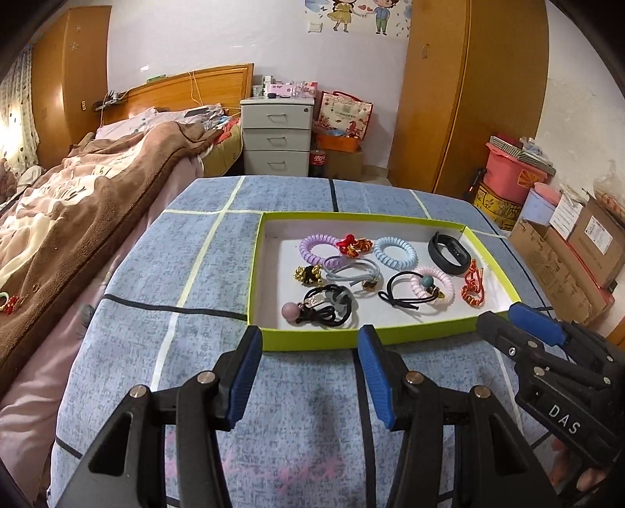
> Check whether the point at (184, 271) lies at a greater depth than the point at (212, 410). Answer yes or no.
yes
> What distance is the point at (355, 88) from the camera at?
1311 mm
> which one closer to camera, the point at (227, 221) or the point at (344, 86)?
the point at (227, 221)
> Which one is less deep in the scene, the point at (141, 203) or the point at (473, 238)?
the point at (473, 238)
